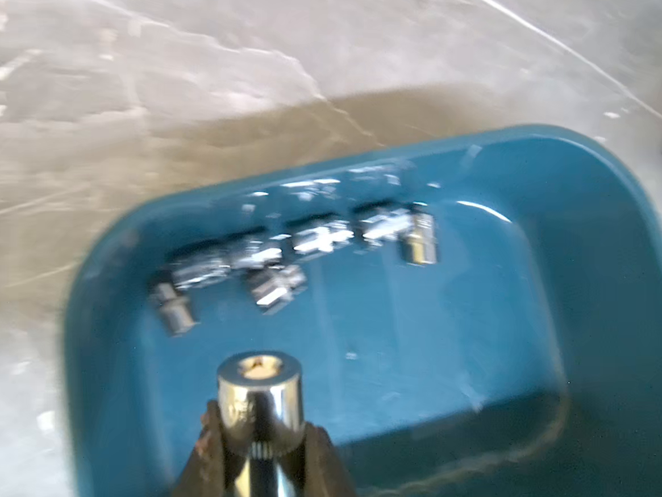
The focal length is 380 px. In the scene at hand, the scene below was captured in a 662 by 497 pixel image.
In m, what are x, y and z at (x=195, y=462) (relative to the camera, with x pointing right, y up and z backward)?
(-0.028, -0.041, -0.076)

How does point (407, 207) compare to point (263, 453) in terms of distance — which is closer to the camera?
point (263, 453)

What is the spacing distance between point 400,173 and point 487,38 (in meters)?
0.134

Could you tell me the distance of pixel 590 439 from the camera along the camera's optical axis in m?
0.220

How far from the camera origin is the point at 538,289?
0.790 ft

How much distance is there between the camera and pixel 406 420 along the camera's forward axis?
0.217 m

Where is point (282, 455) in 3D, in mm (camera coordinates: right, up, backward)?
(-11, -42, -85)

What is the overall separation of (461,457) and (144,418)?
165 millimetres

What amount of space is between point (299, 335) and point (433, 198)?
0.104 m

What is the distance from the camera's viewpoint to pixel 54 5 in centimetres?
19.3

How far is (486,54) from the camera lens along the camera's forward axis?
255mm

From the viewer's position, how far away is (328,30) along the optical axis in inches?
9.13

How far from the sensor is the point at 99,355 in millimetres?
145

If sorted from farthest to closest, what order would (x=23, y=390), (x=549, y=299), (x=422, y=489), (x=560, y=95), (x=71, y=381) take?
(x=560, y=95)
(x=549, y=299)
(x=422, y=489)
(x=23, y=390)
(x=71, y=381)

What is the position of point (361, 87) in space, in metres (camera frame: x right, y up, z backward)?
(0.017, 0.091, -0.233)

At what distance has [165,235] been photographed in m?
0.160

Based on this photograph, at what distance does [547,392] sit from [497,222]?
90 mm

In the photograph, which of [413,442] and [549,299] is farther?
[549,299]

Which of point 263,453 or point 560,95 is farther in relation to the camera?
point 560,95

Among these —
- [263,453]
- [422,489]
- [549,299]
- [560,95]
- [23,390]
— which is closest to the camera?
[263,453]

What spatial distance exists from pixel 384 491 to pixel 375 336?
72mm

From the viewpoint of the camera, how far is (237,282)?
7.93 inches
